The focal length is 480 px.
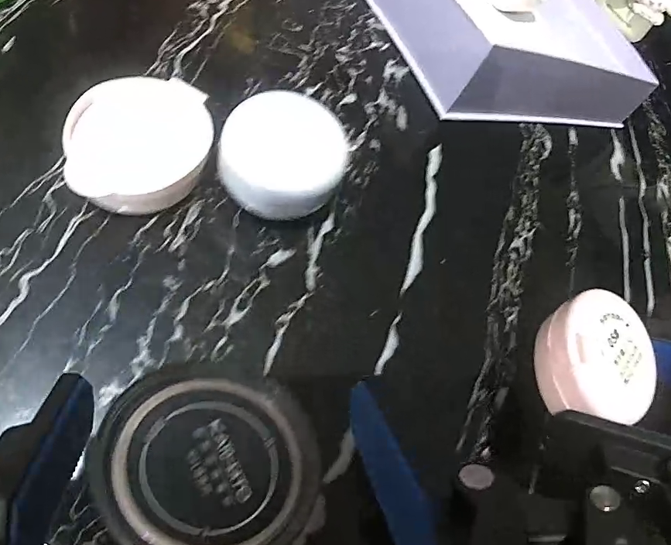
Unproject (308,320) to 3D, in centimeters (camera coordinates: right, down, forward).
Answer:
(-1.0, 1.8, 18.2)

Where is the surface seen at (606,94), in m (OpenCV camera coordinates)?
(0.207, -0.123, 0.292)

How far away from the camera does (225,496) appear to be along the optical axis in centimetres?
11.7

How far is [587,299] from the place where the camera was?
0.485 feet

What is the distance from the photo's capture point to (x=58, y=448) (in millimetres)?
85

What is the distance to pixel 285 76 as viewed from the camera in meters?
0.23

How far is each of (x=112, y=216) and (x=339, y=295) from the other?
3.76 inches

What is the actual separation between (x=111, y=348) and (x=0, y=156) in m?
0.10

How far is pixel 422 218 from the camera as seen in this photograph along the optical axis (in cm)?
22.2

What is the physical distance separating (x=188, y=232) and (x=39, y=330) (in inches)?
2.70

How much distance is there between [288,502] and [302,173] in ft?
0.36

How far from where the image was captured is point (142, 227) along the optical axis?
17.2 centimetres

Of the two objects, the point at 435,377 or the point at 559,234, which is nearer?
the point at 435,377

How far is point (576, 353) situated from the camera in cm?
13.4

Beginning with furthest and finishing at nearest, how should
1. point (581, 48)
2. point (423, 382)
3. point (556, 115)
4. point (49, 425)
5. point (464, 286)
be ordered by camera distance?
point (581, 48), point (556, 115), point (464, 286), point (423, 382), point (49, 425)

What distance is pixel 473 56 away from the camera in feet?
0.74

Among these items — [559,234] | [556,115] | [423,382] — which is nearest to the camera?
[423,382]

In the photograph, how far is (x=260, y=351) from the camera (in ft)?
0.56

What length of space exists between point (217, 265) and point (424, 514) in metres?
0.12

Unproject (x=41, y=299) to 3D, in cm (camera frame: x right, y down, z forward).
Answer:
(-10.4, 1.1, 14.7)

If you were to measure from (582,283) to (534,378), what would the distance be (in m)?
0.07

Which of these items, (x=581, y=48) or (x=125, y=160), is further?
(x=581, y=48)

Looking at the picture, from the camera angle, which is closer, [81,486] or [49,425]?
[49,425]
